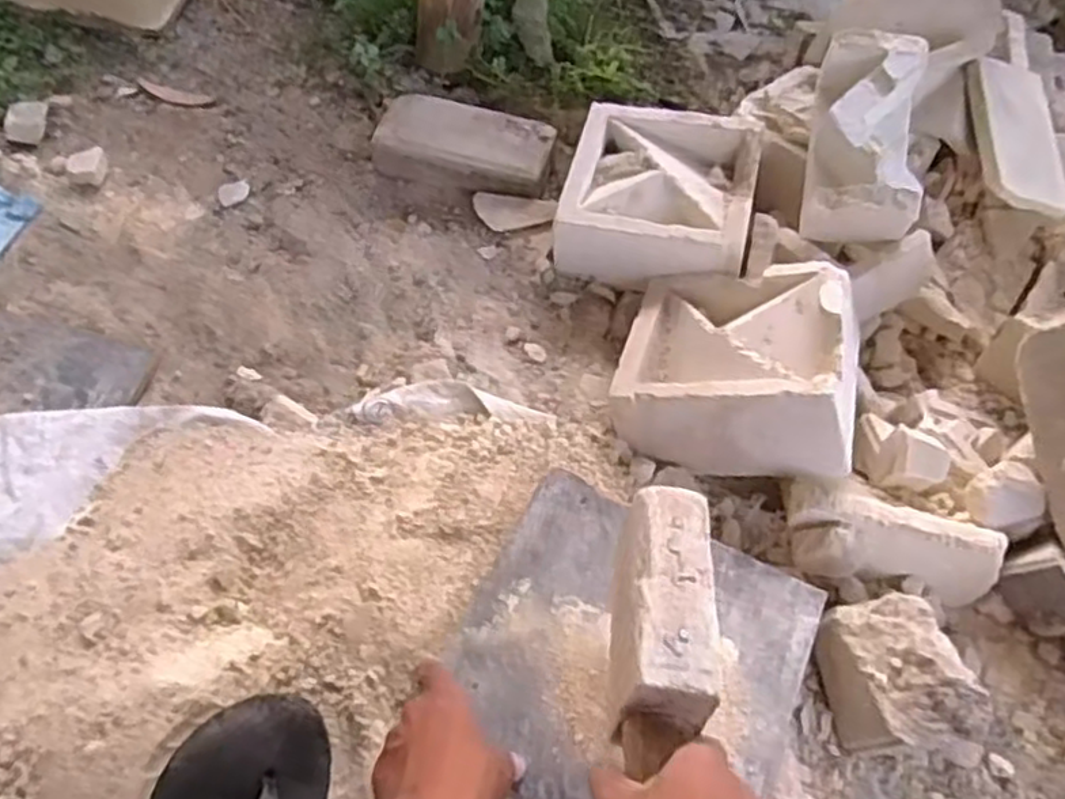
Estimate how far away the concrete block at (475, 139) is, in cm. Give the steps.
Endpoints: (374, 128), (551, 166)
True span ≈ 22.1 cm
Apparent span = √((551 − 374)² + (166 − 128)²) = 181 px
Focal length ≈ 870 px
Distance from the camera = focal length × true span ÷ apparent span = 870 × 22.1 ÷ 181 = 106.2 cm
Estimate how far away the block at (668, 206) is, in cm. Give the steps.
Endpoints: (559, 195), (753, 194)
True span ≈ 21.9 cm
Apparent span = √((753 − 559)² + (195 − 194)²) = 194 px
Distance from the camera = focal length × true span ÷ apparent span = 870 × 21.9 ÷ 194 = 98.2 cm
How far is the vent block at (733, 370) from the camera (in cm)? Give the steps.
Endpoints: (613, 373), (859, 373)
True span ≈ 23.9 cm
Apparent span = 859 − 613 = 246 px
Distance from the camera = focal length × true span ÷ apparent span = 870 × 23.9 ÷ 246 = 84.5 cm
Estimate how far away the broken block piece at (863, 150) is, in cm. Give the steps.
Endpoints: (882, 31), (856, 244)
True span ≈ 22.8 cm
Apparent span = √((882 − 856)² + (244 − 31)²) = 215 px
Distance from the camera = focal length × true span ÷ apparent span = 870 × 22.8 ÷ 215 = 92.3 cm
